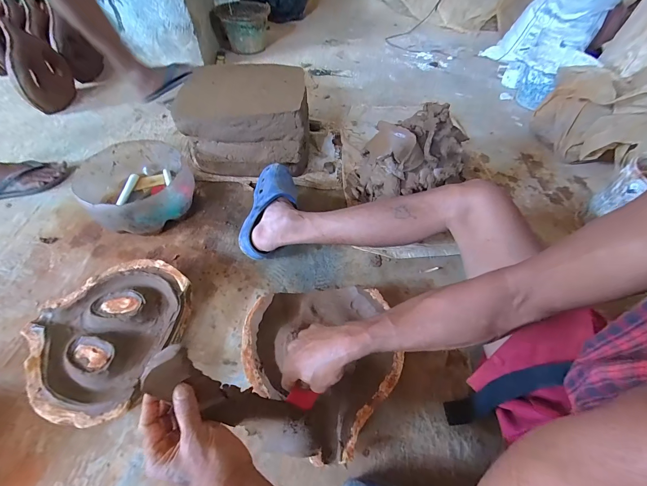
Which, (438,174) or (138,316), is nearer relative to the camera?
(138,316)

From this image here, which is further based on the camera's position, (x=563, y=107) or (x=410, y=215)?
(x=563, y=107)

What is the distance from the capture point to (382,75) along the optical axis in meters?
1.239

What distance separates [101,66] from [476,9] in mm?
1824

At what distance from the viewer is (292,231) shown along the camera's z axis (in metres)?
0.600

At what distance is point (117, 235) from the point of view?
67.8 cm

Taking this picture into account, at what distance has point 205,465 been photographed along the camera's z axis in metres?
0.288

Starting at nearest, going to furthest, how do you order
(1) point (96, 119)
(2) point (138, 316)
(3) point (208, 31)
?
(2) point (138, 316) < (1) point (96, 119) < (3) point (208, 31)

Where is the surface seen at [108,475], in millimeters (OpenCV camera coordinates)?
(-325, 350, 426)

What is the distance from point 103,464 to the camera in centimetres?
43.4

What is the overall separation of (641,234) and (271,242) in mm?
531

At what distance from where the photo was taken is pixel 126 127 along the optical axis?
954 millimetres

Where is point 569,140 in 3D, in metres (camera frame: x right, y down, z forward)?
(0.726, -0.303, 0.835)

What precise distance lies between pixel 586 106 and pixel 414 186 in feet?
1.902

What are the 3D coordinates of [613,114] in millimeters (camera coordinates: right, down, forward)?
(774, -344, 756)

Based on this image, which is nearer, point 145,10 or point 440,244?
point 440,244

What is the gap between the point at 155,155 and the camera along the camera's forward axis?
753 mm

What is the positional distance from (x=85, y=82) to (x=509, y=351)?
156.5 centimetres

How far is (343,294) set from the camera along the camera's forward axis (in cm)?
56.4

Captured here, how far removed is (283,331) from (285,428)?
14.7 centimetres

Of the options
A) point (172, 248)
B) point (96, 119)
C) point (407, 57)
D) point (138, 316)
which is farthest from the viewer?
point (407, 57)

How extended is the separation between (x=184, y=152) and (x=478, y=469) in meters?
1.015

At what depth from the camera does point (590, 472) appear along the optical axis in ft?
0.312
